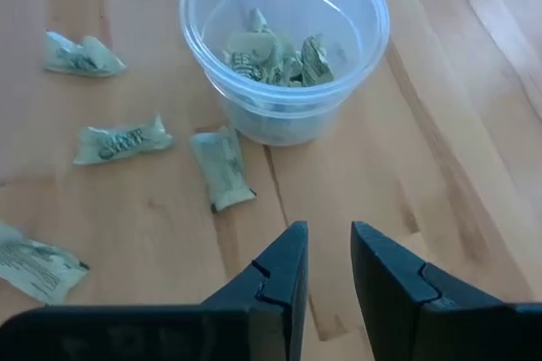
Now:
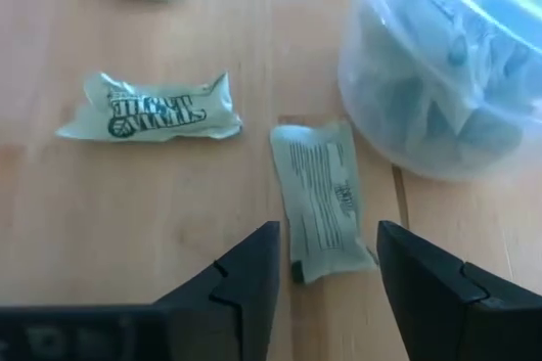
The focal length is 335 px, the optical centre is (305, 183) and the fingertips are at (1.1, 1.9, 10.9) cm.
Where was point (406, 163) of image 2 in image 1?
[269, 141]
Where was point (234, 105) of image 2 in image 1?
[166, 129]
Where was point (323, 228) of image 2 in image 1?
[223, 182]
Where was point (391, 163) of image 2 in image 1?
[261, 143]
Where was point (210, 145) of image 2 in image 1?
[157, 153]
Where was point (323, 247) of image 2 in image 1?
[224, 191]
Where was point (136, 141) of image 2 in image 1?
[116, 159]
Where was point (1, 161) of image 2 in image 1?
[45, 184]
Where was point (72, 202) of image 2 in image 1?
[89, 198]
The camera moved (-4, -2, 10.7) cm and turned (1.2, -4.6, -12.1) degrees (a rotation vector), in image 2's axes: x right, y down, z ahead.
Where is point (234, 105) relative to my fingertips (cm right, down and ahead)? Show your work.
In image 1: (166, 129)
Lens distortion: small
With the camera's turn undone = (166, 129) rotated by (-1.2, 4.6, 12.1) degrees = (210, 113)
Parallax in x = 210 - 234 = -24 px
Pixels from centre = 210 - 305 = -95 px
Depth = (focal length · move right - pixels from centre · move ahead) / parallax = (335 · (-4) - (-95) · 10.7) / (-24) = (-1340 - (-1016.5)) / (-24) = -323.5 / (-24) = 13.5 cm
Right of the camera = (x - centre x) · depth / focal length = (234 - 305) · 13.5 / 335 = -2.9 cm
Down from the camera = (y - centre y) · depth / focal length = (105 - 183) · 13.5 / 335 = -3.1 cm
Offset = (right, down, depth) - fingertips = (-2.9, -3.1, 13.5) - (1.1, 1.9, 10.9) = (-4.0, -5.0, 2.6) cm
Would the fingertips close on that exact spot? no
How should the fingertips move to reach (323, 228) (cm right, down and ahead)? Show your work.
In image 1: (223, 182)
Lens distortion: small
With the camera's turn undone = (223, 182) rotated by (-1.2, 4.6, 12.1) degrees = (252, 175)
Parallax in x = 252 - 323 = -71 px
Pixels from centre = 252 - 305 = -53 px
Depth = (focal length · move right - pixels from centre · move ahead) / parallax = (335 · (-4) - (-53) · 10.7) / (-71) = (-1340 - (-567.1)) / (-71) = -772.9 / (-71) = 10.9 cm
Right of the camera = (x - centre x) · depth / focal length = (323 - 305) · 10.9 / 335 = 0.6 cm
Down from the camera = (y - centre y) · depth / focal length = (228 - 183) · 10.9 / 335 = 1.5 cm
Offset = (right, down, depth) - fingertips = (0.6, 1.5, 10.9) - (1.1, 1.9, 10.9) = (-0.5, -0.4, 0.0) cm
Would the fingertips close on that exact spot? yes
